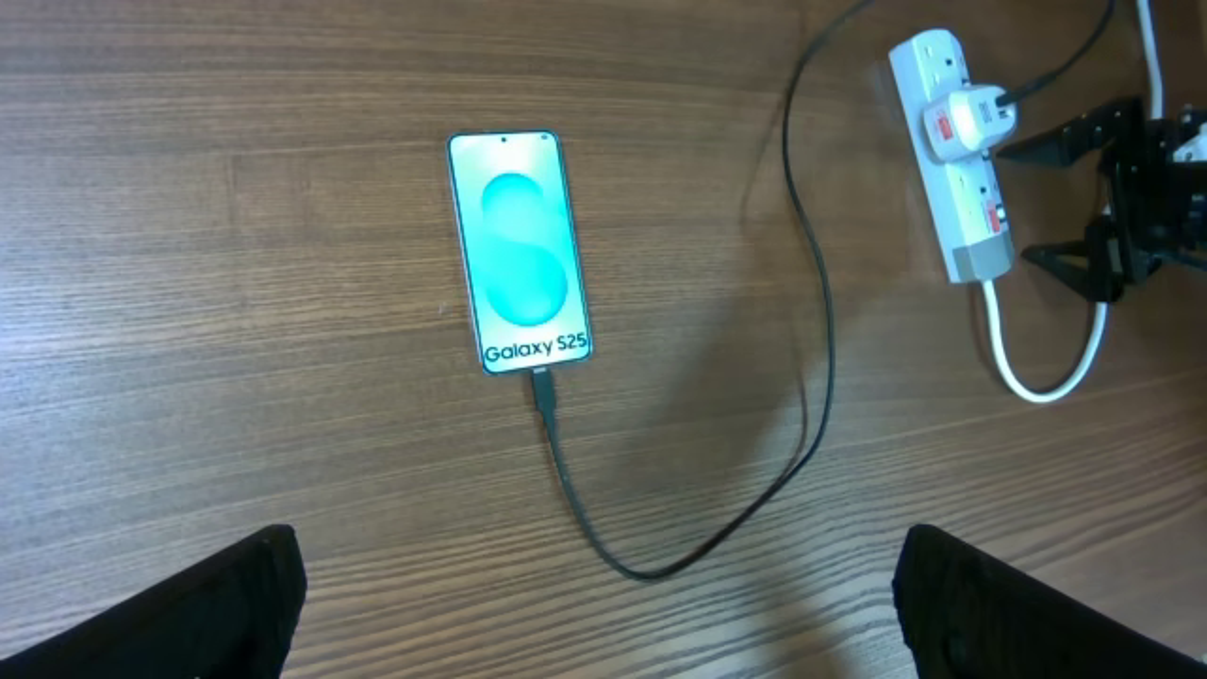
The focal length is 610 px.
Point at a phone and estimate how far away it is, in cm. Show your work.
Pixel: (504, 163)
Edge pixels: (503, 133), (537, 367)
Span in pixels = √((537 - 503)² + (367 - 133)²) = 236 px
Actual span ≈ 14.4 cm
Distance = focal length × actual span / span in pixels = 610 × 14.4 / 236 = 37.2 cm
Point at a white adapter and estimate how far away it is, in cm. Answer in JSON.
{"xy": [928, 57], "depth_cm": 48.7}
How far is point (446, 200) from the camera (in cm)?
36.8
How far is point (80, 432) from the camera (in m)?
0.297
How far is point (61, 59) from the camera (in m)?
0.304
